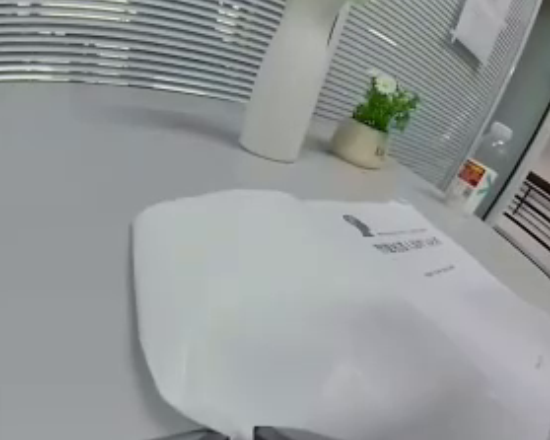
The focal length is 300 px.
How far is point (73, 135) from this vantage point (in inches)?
12.99

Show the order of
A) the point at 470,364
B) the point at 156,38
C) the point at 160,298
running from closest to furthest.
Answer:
the point at 160,298
the point at 470,364
the point at 156,38

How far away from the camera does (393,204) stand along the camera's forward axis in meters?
0.38

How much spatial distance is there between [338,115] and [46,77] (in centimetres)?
92.2

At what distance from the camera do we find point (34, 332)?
107 millimetres

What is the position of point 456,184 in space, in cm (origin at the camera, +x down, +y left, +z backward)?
(-8.2, -37.0, -57.6)

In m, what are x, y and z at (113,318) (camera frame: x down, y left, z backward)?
(0.048, 0.082, -0.131)

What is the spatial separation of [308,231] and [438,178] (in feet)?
5.41

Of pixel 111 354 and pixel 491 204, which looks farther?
pixel 491 204

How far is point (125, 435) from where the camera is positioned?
0.280 ft

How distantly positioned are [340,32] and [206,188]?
0.88 metres

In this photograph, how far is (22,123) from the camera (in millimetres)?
332

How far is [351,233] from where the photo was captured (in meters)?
0.26

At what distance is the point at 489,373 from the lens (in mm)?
159

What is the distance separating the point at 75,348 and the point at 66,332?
11 millimetres

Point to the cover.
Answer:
(198, 362)

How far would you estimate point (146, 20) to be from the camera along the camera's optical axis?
2.176ft

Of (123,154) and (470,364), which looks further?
(123,154)
